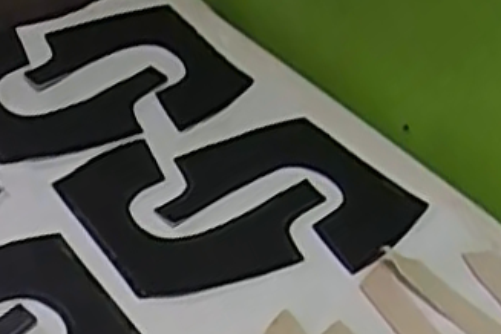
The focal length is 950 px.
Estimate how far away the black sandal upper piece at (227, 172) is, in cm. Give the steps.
Edge pixels: (95, 242), (422, 200)
Real size ≈ 26.6 cm
Size in pixels = √((422 - 95)² + (242 - 200)²) = 330 px
Distance from the camera = focal length · real size / size in pixels = 950 · 26.6 / 330 = 76.6 cm
